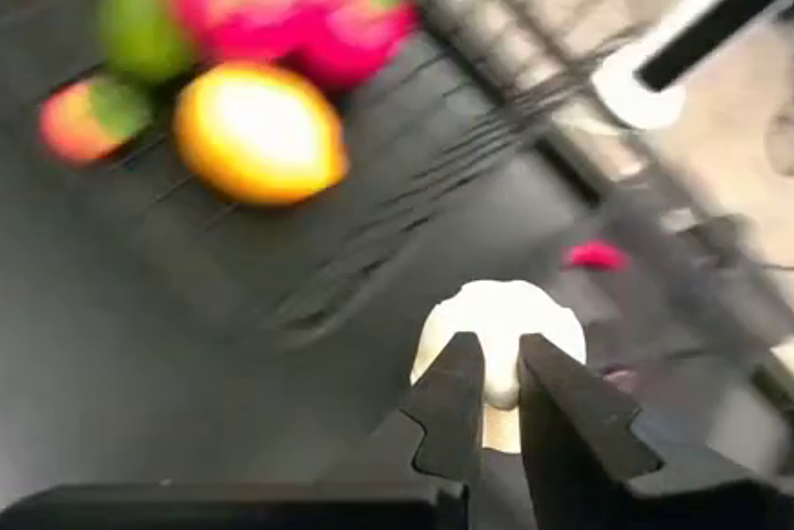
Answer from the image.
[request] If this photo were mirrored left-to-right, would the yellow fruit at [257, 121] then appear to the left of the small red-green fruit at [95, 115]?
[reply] yes
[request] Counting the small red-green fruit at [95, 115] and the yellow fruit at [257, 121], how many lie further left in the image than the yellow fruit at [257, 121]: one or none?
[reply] one
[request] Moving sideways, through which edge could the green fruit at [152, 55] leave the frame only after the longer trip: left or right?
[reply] right
